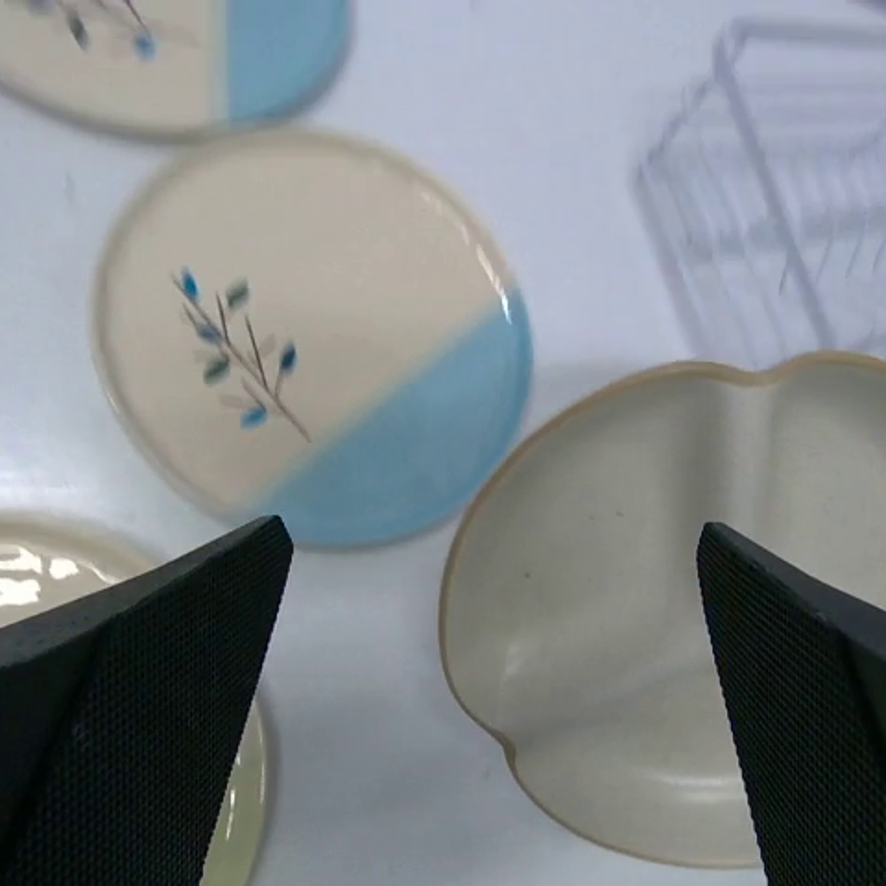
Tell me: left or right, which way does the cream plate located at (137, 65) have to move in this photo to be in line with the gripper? right
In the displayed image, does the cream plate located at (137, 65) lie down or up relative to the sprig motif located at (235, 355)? up
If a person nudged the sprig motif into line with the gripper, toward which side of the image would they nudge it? right
